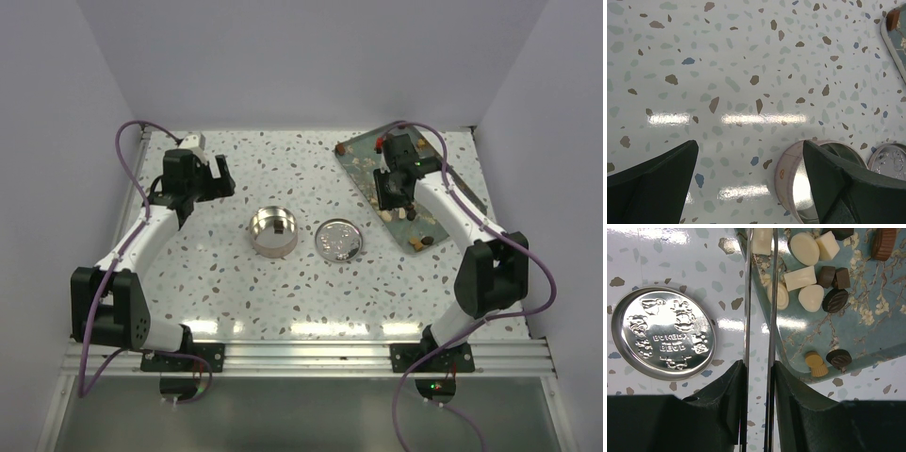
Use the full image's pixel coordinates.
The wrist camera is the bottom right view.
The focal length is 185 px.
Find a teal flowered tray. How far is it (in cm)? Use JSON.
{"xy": [859, 335], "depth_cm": 27.1}
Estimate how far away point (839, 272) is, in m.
0.215
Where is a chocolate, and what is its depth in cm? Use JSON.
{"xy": [812, 279], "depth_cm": 21.9}
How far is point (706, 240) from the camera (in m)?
0.217
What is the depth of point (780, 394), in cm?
9.9
